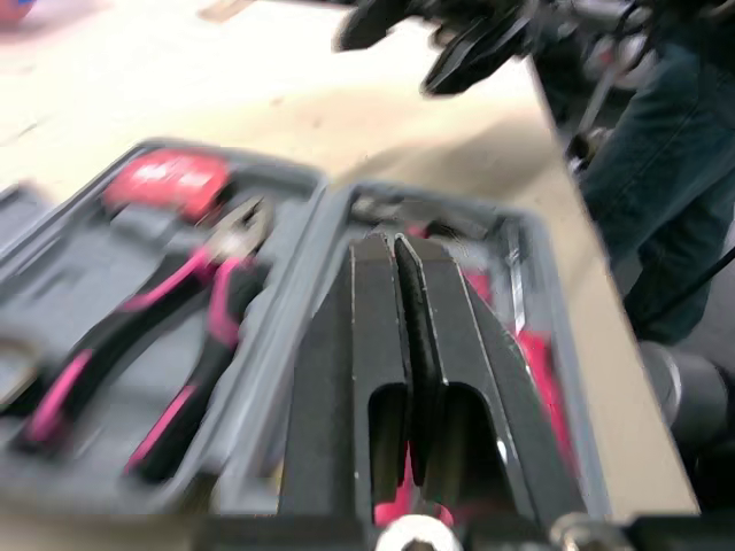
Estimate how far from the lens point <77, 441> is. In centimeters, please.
14.8 centimeters
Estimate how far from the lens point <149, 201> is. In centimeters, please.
23.0 centimeters
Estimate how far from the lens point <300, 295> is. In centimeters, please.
19.1 centimeters
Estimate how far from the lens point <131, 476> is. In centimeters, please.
13.7 centimeters
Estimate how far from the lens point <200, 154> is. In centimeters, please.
25.6 centimeters
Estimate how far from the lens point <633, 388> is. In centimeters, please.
20.1 centimeters
